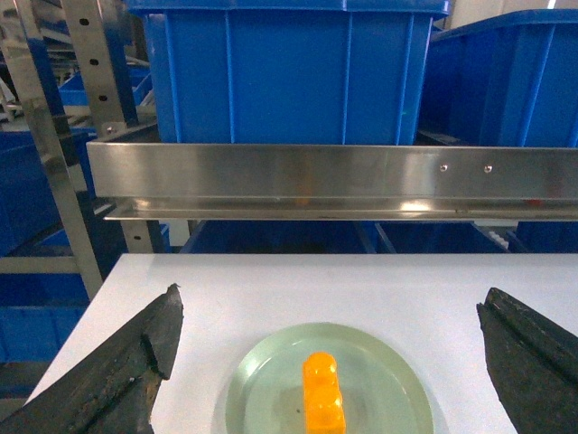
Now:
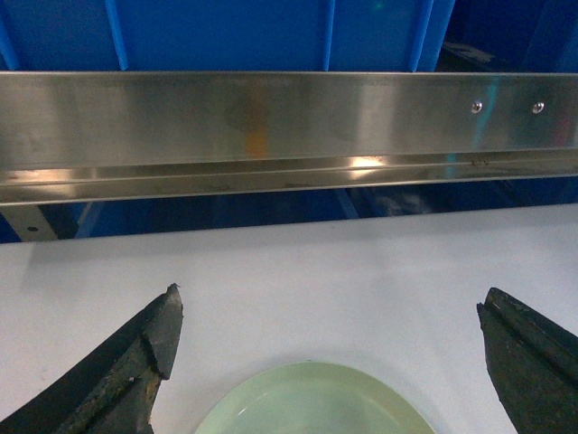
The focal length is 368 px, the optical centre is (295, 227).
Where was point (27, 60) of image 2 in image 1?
[185, 136]
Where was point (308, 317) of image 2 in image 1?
[332, 308]
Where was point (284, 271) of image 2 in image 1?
[318, 280]
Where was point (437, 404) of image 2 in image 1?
[420, 364]
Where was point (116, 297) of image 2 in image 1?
[204, 286]
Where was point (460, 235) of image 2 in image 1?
[455, 268]
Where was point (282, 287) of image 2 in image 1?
[315, 290]
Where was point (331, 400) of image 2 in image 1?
[342, 352]
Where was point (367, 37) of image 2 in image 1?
[367, 126]
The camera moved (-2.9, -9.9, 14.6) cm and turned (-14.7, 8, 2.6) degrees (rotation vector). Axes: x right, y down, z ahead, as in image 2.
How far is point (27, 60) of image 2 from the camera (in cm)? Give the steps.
Same point in image 1: (185, 136)
Lens distortion: small
Without the rotation = (185, 136) rotated by (14.7, -8, -2.6) degrees = (103, 25)
Shift in x = 103 - 27 = 76 px
Pixels from centre = 103 - 295 = -192 px
Depth = (focal length * move right - pixels from centre * move ahead) / shift = (368 * (-2.9) - (-192) * 14.6) / 76 = (-1067.2 - (-2803.2)) / 76 = 1736 / 76 = 22.8 cm
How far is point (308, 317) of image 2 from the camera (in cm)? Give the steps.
Same point in image 1: (332, 308)
Lens distortion: small
Without the rotation = (332, 308) rotated by (14.7, -8, -2.6) degrees = (281, 211)
Shift in y = 211 - 317 = -106 px
Pixels from centre = 211 - 227 = -16 px
Depth = (focal length * move down - pixels from centre * move ahead) / shift = (368 * (-9.9) - (-16) * 14.6) / (-106) = (-3643.2 - (-233.6)) / (-106) = -3409.6 / (-106) = 32.2 cm
